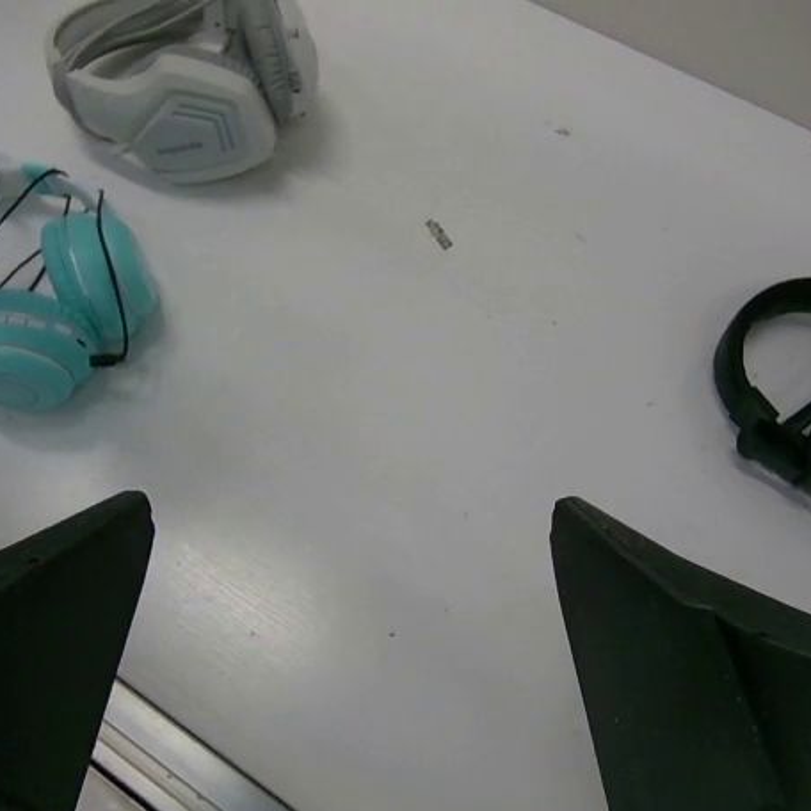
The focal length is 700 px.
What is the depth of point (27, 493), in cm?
43.7
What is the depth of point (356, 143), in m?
0.59
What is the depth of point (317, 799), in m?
0.37
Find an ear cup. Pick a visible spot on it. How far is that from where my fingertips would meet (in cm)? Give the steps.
Where the fingertips would meet: at (347, 511), depth ≈ 14.9 cm
Ear cup: at (16, 351), depth ≈ 40.7 cm
Ahead = object depth − fingertip depth = 40.7 − 14.9 = 25.8 cm
Right of the fingertips ≈ -20.4 cm
Down from the fingertips ≈ -6.0 cm
Total distance = √(ahead² + right² + down²) = √(25.8² + (-20.4)² + (-6.0)²) = 33.4 cm
